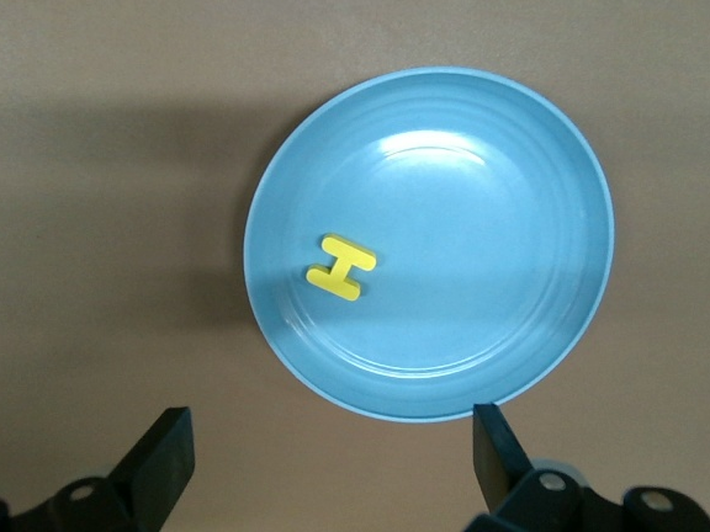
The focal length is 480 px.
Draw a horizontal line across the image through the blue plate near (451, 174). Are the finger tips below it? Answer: Yes.
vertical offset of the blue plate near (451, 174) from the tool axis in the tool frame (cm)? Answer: Up by 8.3 cm.
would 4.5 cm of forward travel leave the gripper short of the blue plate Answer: Yes.
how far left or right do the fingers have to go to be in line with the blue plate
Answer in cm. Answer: Right by 5.9 cm.
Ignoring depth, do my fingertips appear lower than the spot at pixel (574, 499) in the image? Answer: No.
